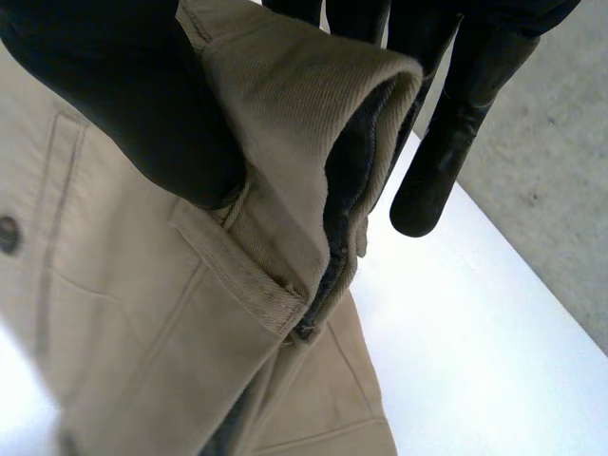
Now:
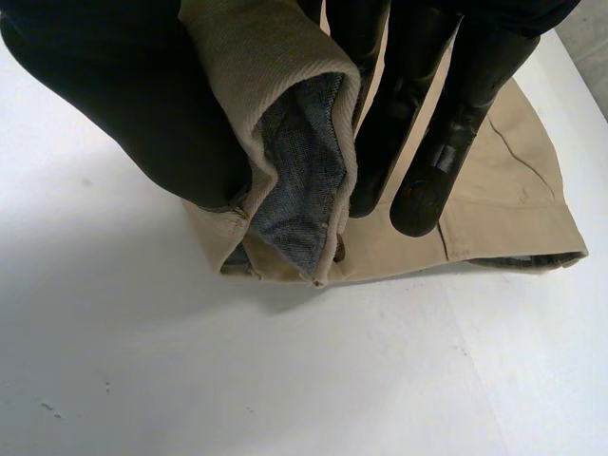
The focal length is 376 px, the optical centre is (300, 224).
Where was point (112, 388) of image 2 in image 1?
out of view
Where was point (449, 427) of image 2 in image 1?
out of view
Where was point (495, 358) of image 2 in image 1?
out of view
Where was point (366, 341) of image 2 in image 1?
out of view
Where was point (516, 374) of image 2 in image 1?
out of view
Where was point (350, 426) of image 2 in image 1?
out of view
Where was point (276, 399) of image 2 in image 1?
out of view
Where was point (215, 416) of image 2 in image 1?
out of view
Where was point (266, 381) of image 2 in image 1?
out of view
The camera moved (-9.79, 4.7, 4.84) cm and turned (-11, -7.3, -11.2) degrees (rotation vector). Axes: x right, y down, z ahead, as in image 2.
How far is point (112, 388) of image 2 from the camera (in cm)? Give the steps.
In image 1: out of view, so can't triangulate
Depth by eye ≈ 13.3 cm
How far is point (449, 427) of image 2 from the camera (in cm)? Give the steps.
In image 1: out of view, so can't triangulate
Depth by eye ≈ 19.4 cm
